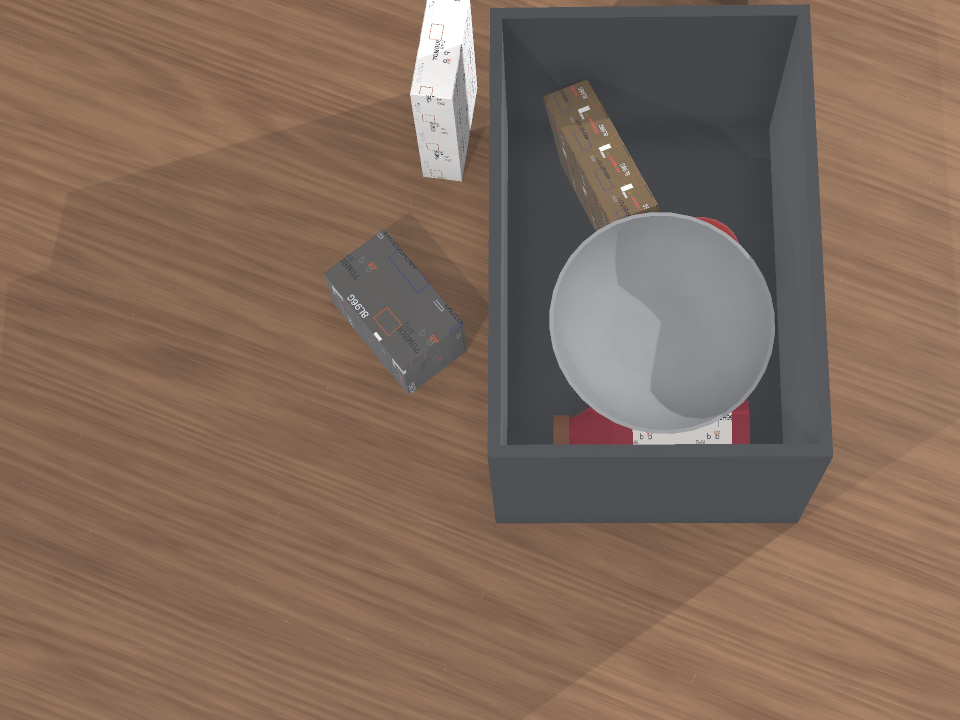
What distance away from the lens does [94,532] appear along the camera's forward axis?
1.672m

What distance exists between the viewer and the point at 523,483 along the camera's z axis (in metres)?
1.528

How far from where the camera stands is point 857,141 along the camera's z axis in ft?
5.775

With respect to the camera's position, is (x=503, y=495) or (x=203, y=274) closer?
(x=503, y=495)

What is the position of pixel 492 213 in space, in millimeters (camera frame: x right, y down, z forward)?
(10, -116, 1514)

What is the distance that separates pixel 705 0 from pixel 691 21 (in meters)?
0.252

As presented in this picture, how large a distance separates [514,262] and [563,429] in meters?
0.182

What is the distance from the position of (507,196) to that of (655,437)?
11.01 inches

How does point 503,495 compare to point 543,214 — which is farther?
point 543,214

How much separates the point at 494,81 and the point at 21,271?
1.626 ft

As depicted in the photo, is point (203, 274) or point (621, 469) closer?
point (621, 469)

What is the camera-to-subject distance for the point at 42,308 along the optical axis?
1.738 metres

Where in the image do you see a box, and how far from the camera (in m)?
[596, 157], 1.593 m

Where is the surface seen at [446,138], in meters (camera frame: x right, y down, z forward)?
(-0.029, -0.193, 1.675)

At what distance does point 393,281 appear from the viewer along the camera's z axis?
165.1 cm

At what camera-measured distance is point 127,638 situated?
1.643 meters

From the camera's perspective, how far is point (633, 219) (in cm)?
152.6

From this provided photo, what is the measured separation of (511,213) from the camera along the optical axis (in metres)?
1.747
